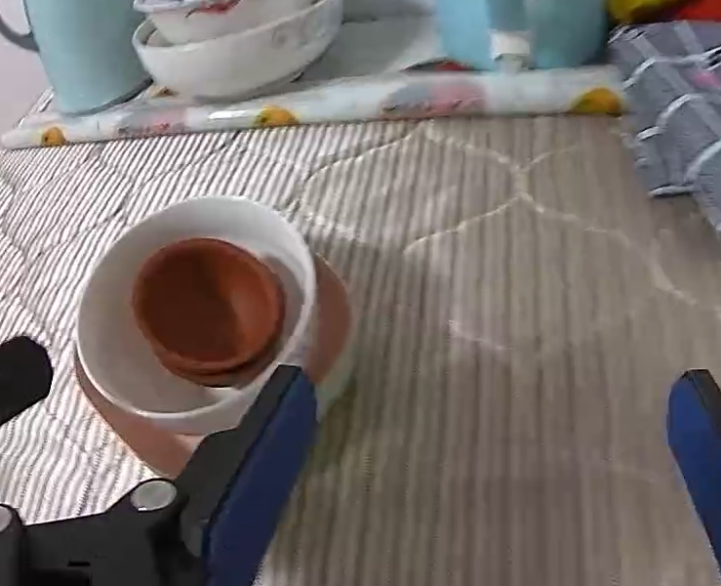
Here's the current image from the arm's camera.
Measured from the camera, the brown bowl at column 209, row 308 is 295 mm away.
For the surface at column 535, row 557 versus the surface at column 346, row 89, the deeper object is the surface at column 346, row 89.
The camera is separated from the surface at column 216, row 144 by 474 mm.
The picture puts the surface at column 480, row 193 at a depth of 382 mm.
